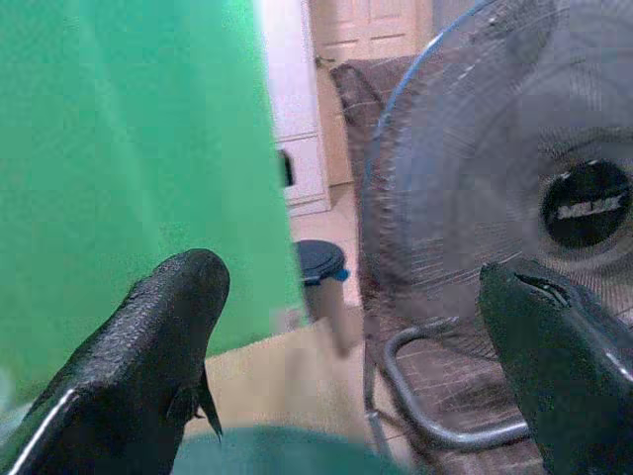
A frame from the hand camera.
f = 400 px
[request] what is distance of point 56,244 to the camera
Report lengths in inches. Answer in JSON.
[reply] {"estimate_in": 9.1}
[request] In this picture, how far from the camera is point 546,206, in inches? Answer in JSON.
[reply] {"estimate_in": 16.3}
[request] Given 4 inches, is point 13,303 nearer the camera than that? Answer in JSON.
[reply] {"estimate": false}
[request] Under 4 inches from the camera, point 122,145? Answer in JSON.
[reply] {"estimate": false}
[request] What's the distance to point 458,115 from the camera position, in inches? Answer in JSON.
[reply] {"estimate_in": 15.7}
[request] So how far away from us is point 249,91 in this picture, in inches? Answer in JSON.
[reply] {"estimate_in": 9.1}
